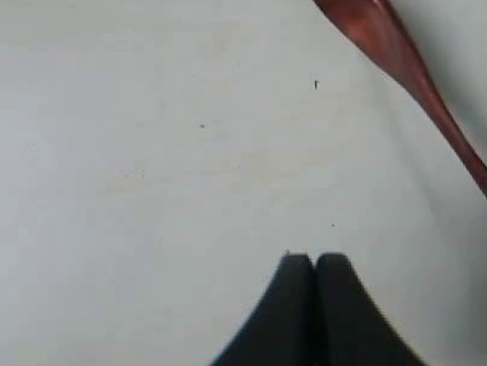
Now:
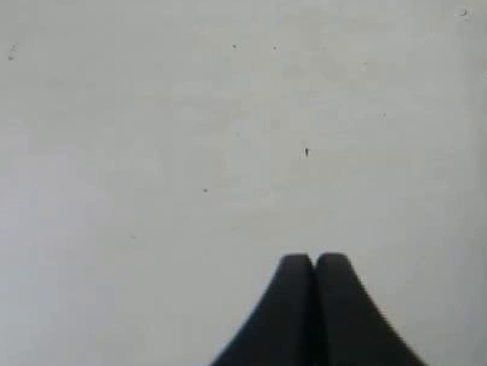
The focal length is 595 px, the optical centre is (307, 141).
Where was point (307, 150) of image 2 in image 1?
[316, 82]
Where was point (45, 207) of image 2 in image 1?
[24, 144]
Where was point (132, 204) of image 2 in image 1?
[121, 141]
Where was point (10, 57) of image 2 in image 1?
out of view
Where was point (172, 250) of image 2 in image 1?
[167, 192]
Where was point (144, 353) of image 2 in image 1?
[138, 301]
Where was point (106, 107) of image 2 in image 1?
[88, 30]
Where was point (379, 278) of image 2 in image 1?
[393, 224]
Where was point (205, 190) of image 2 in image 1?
[202, 127]
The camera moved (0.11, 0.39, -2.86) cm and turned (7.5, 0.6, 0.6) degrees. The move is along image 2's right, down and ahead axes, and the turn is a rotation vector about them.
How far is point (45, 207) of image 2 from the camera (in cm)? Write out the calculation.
In image 1: (24, 144)
Lens distortion: small
With the camera's turn undone = (24, 144) rotated by (-7.5, -0.6, -0.6) degrees = (14, 226)
Disparity in x = 14 - 45 = -31 px
Pixels from centre = 14 - 307 = -293 px
Depth = (focal length × move right - pixels from centre × move ahead) / disparity = (595 × 0.11 - (-293) × (-2.86)) / (-31) = (65.45 - 837.98) / (-31) = -772.53 / (-31) = 24.9 cm
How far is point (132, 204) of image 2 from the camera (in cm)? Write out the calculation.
In image 1: (121, 141)
Lens distortion: small
With the camera's turn undone = (121, 141) rotated by (-7.5, -0.6, -0.6) degrees = (113, 221)
Disparity in x = 113 - 132 = -19 px
Pixels from centre = 113 - 307 = -194 px
Depth = (focal length × move right - pixels from centre × move ahead) / disparity = (595 × 0.11 - (-194) × (-2.86)) / (-19) = (65.45 - 554.84) / (-19) = -489.39 / (-19) = 25.8 cm
